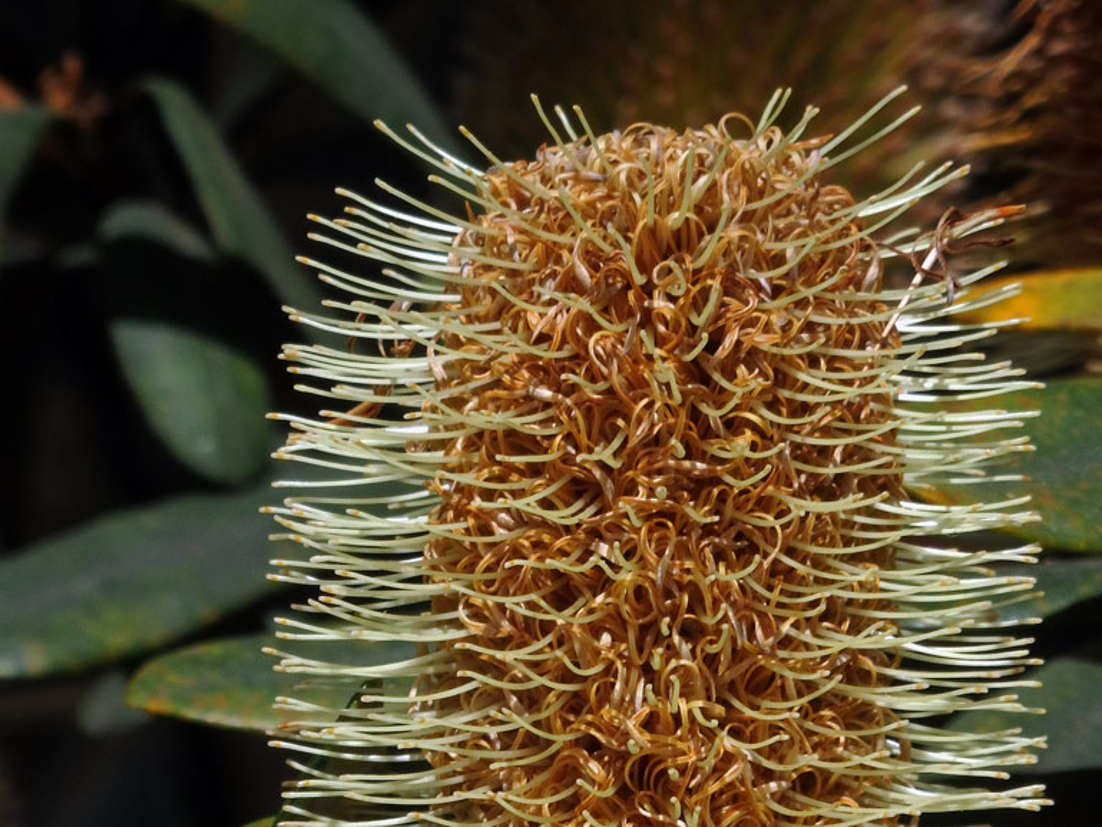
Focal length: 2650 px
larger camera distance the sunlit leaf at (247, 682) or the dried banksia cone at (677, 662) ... sunlit leaf
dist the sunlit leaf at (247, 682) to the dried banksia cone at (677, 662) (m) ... 0.072
